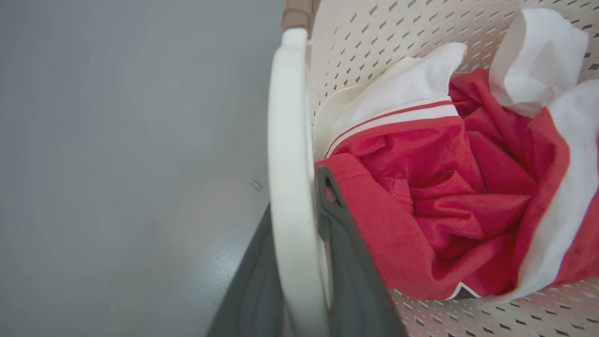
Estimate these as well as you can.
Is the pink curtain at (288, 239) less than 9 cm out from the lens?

I don't see a pink curtain.

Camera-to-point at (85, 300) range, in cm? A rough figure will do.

Roughly 23 cm from the viewpoint.

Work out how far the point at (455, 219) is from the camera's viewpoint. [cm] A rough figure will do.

13 cm, roughly.

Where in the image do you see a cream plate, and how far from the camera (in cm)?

I can't answer that: there isn't a cream plate in the photo.

